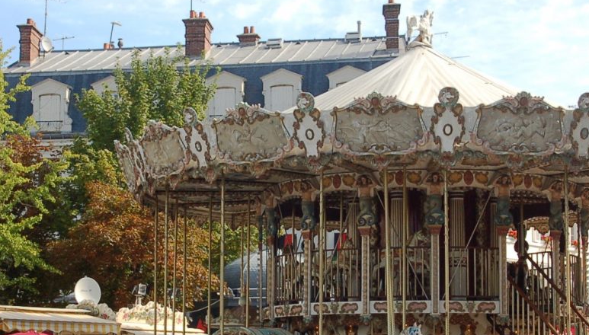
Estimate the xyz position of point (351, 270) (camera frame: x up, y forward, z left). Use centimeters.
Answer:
(-180, 2169, -99)

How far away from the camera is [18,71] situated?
161 feet

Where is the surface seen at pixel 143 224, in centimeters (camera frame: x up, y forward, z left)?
(-160, 3440, 420)

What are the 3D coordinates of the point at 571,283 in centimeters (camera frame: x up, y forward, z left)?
(-212, 2291, -503)

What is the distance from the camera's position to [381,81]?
22068 mm

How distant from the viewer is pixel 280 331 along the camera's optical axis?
68.5 ft

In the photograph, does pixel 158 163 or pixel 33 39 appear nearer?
pixel 158 163

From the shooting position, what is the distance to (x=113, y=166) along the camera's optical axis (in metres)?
36.8

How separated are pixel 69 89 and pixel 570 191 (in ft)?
92.7

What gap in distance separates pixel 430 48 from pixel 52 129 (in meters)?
25.9

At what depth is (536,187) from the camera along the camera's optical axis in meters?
21.9

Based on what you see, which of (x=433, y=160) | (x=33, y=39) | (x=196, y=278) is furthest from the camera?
(x=33, y=39)

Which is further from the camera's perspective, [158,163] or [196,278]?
[196,278]

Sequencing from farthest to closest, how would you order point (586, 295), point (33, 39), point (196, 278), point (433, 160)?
point (33, 39) > point (196, 278) > point (586, 295) > point (433, 160)

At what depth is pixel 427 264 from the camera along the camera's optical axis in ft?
70.3

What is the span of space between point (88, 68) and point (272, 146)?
30.4 m

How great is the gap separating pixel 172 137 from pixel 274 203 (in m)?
3.39

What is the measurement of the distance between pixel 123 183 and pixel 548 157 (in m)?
20.2

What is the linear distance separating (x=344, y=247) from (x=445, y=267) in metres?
2.31

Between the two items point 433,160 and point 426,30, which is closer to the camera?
point 433,160

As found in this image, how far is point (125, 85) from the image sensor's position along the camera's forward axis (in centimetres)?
4004

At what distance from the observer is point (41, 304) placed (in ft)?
120

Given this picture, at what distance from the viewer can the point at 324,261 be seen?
20.5m
